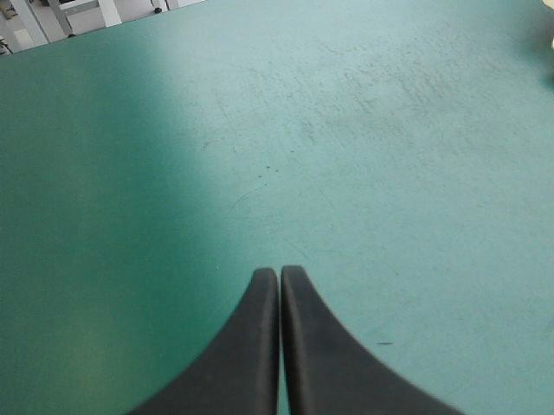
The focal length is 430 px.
### Kindly provide the distance between the teal-green tabletop at column 390, row 217 and the point at column 351, row 258. I need it in centimetres. Round it. Don't use digits.
Five centimetres

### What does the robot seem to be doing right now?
Hovering over a mostly empty surface, not holding anything

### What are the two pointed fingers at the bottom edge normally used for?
They are normally used for gripping and picking up objects.

### The point at column 351, row 258 and the point at column 202, row 137: which of them is farther from the lens?
The point at column 202, row 137

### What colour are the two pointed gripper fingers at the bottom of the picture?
The gripper fingers are dark grey, close to black.

### depth from camera for the teal-green tabletop at column 390, row 217
I need it in centimetres. Round it. Don't use digits.
Thirty-four centimetres

